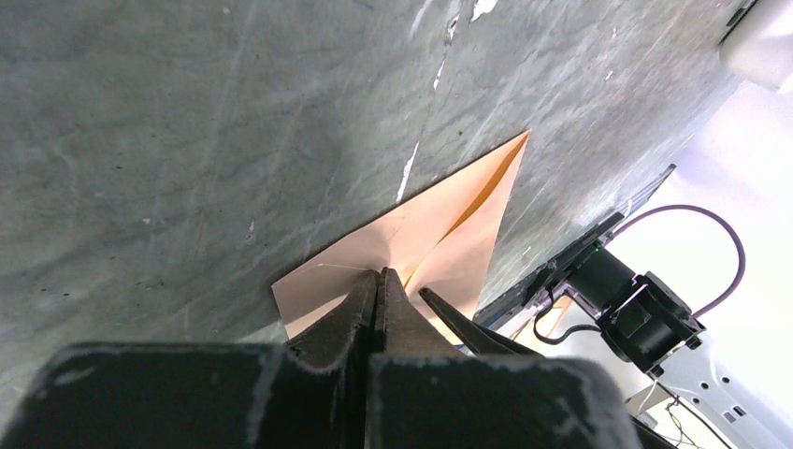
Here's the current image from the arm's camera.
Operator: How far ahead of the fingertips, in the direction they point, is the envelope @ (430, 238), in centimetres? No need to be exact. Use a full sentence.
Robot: To be level with the envelope @ (430, 238), the gripper must still advance 2 centimetres.
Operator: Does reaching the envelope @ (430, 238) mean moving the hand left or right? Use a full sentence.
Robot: The envelope @ (430, 238) is positioned to the gripper's right.
